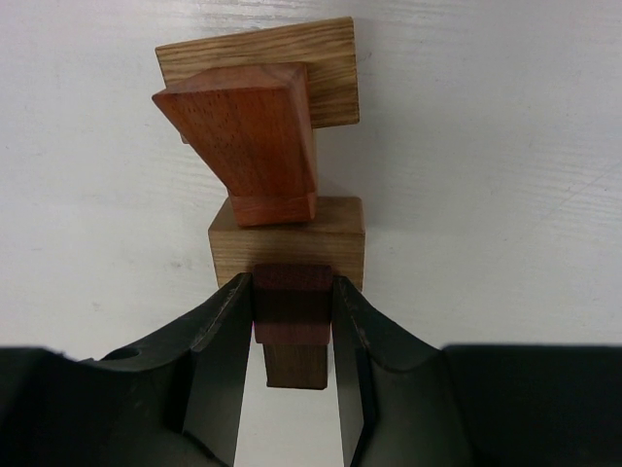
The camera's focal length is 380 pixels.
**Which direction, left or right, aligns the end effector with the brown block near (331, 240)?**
right

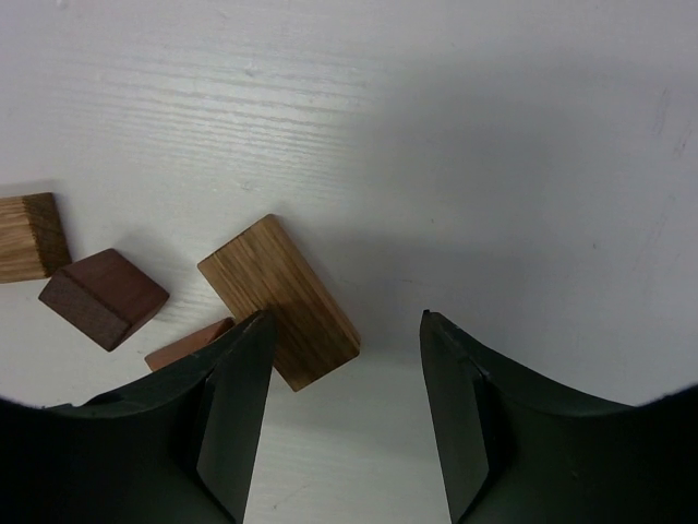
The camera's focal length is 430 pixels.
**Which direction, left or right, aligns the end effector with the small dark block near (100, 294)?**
left

